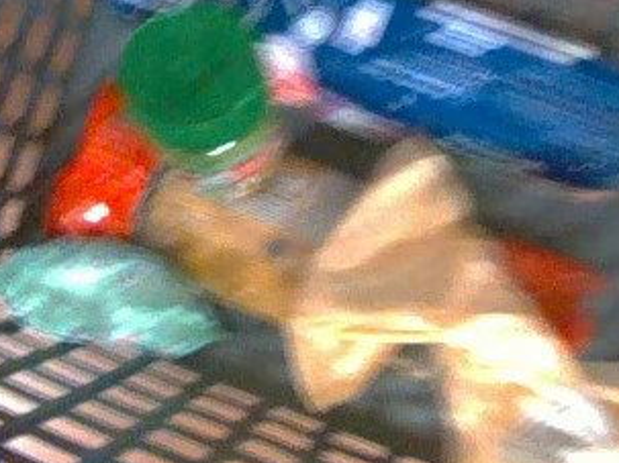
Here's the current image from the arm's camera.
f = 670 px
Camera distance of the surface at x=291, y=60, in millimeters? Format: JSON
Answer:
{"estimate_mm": 317}
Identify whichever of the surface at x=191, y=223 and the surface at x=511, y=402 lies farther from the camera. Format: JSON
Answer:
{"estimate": "surface at x=191, y=223"}
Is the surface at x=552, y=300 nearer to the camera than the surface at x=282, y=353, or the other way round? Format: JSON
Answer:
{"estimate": "surface at x=552, y=300"}
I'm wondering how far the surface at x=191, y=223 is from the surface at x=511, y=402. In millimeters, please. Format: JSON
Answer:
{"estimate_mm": 191}
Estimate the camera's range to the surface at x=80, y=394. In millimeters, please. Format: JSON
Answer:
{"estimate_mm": 314}
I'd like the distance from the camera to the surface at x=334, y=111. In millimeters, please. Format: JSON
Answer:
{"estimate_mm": 355}
